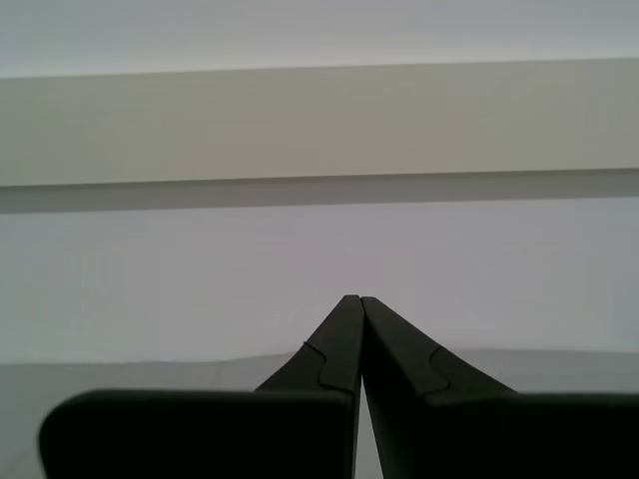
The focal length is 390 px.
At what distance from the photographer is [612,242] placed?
486mm

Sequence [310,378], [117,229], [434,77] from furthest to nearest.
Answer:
[117,229], [434,77], [310,378]

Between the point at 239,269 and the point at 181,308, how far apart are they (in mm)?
106

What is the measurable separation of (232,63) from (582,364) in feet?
1.91

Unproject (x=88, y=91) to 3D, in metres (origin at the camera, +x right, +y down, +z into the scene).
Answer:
(-0.250, -0.158, 0.403)

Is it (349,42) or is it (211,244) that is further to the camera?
(211,244)

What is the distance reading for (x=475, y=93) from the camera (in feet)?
1.29

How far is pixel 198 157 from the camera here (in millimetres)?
439

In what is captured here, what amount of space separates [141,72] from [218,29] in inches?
3.62

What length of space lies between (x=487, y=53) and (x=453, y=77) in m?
0.06

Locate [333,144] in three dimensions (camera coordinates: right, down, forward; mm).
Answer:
(9, -107, 426)

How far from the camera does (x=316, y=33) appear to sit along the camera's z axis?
1.323 ft

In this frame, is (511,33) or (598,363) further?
(598,363)

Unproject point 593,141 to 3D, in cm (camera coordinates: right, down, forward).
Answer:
(29.3, -11.0, 41.8)

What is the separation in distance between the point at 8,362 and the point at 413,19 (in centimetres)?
73.5

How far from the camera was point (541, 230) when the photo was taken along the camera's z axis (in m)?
0.48

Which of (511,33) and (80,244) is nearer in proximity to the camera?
(511,33)

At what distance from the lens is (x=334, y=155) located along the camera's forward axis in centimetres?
43.3

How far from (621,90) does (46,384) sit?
0.81 metres

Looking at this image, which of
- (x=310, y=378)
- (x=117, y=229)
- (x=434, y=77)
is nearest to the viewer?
(x=310, y=378)

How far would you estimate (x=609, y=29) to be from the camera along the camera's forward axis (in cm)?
38.8

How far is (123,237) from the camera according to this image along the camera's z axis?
1.683 ft

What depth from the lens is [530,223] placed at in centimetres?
48.3
